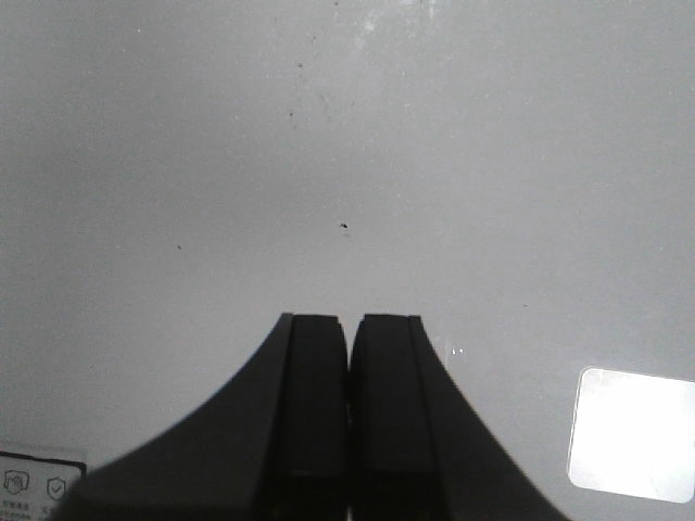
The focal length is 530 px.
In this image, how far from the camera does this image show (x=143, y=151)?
0.24m

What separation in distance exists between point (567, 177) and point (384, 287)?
0.09 m

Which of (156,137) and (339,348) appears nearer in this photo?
(339,348)

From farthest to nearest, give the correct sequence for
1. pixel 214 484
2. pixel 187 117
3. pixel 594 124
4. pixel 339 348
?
pixel 187 117, pixel 594 124, pixel 339 348, pixel 214 484

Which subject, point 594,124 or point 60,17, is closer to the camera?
point 594,124

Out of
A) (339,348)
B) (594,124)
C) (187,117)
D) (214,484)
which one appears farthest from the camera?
(187,117)

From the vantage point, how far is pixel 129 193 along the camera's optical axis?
0.24 m

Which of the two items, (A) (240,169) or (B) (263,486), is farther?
(A) (240,169)

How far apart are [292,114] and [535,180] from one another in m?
0.10

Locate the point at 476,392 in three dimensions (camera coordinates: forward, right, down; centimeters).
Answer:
(22.0, 5.3, 6.4)

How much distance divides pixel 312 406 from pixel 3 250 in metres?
0.22

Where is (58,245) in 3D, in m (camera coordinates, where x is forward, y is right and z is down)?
(0.242, -0.131, 0.004)

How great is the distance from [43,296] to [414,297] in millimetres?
166

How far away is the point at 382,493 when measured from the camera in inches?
2.73

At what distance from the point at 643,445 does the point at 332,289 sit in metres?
0.14

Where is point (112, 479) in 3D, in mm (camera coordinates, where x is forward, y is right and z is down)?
(62, -27, 28)

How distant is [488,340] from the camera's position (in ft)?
0.72

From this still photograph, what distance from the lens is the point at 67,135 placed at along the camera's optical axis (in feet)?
0.79

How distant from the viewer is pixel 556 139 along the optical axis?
0.708ft

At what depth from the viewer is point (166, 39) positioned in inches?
9.25

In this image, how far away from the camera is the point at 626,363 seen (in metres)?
0.21

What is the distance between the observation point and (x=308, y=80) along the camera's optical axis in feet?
0.75
